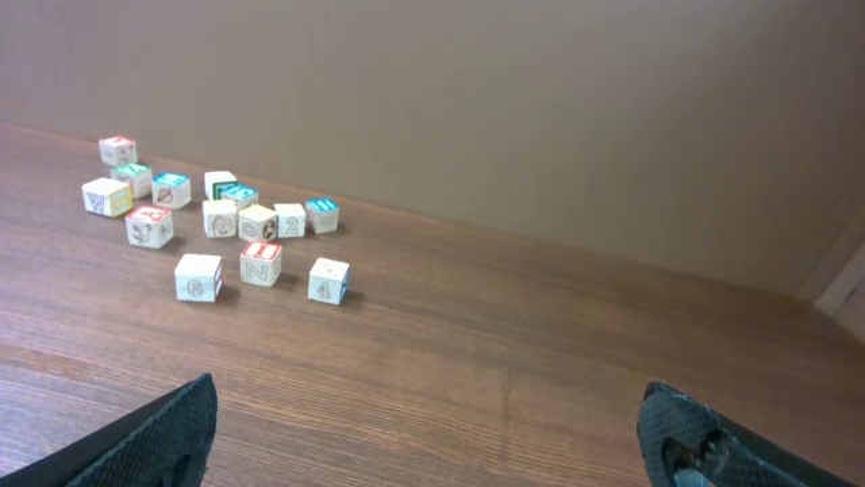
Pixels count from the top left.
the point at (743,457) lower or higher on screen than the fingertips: lower
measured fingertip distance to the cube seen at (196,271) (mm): 330
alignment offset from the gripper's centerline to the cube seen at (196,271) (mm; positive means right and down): (-195, 102)
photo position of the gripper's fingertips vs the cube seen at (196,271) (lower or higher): lower
